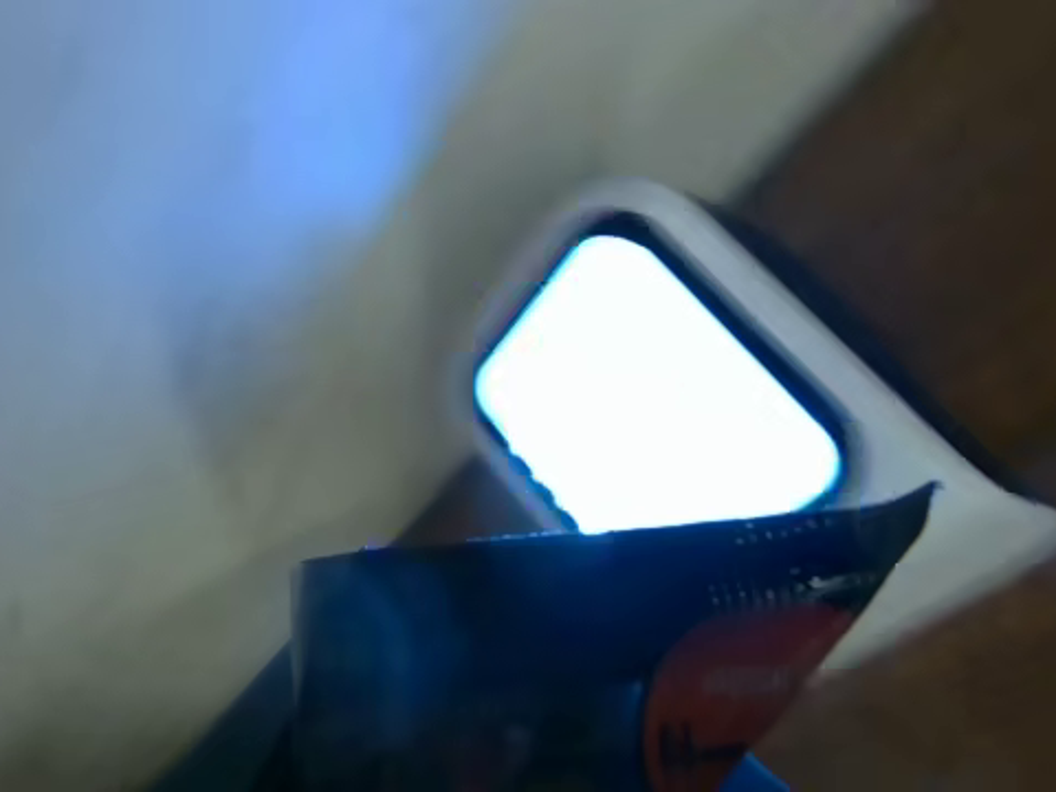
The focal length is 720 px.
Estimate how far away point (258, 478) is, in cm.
29.0
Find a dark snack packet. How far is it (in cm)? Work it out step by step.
Pixel: (568, 661)
Edges: (298, 697), (840, 635)
Size in pixels = √((840 - 298)² + (697 - 635)²) = 546 px
True size ≈ 4.8 cm
Distance from the camera = focal length · true size / size in pixels = 720 · 4.8 / 546 = 6.3 cm
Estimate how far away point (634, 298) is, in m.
0.17
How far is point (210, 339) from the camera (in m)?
0.22
